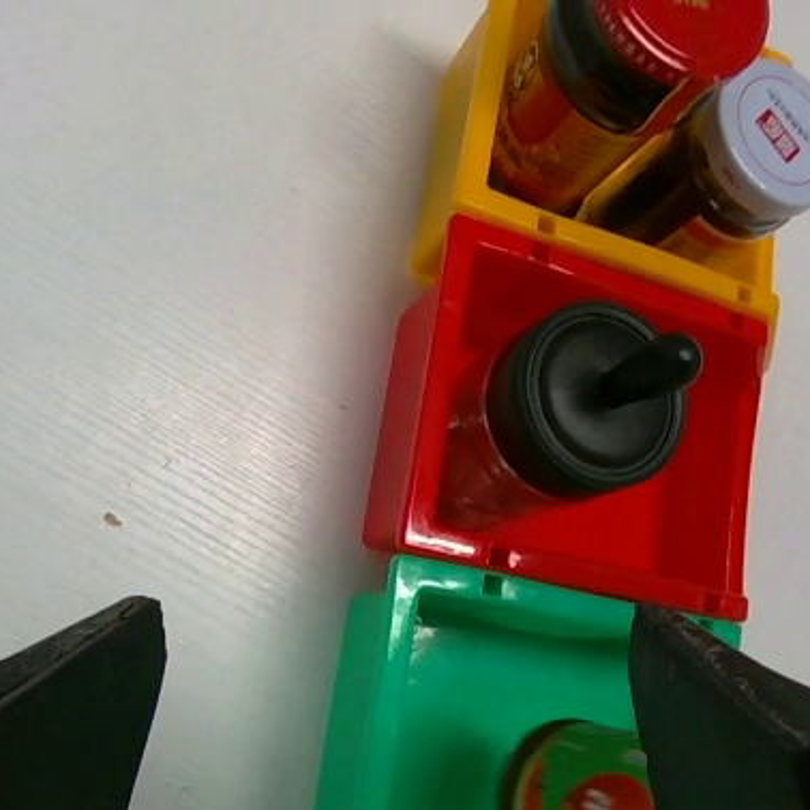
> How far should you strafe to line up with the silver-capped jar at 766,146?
13.3 cm to the right
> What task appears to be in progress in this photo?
A gripper appears to be sorting jars and other containers into bins or picking them out.
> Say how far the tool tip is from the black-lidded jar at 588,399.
13.6 cm
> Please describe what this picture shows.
The picture shows a yellow, a red and a green plastic bin in a row on a pale surface, holding jars and other containers, with dark gripper fingers visible at the lower edges.
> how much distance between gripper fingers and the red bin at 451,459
15.4 cm
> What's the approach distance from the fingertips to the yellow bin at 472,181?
19.5 cm
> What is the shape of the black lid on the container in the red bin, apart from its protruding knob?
The lid is round.
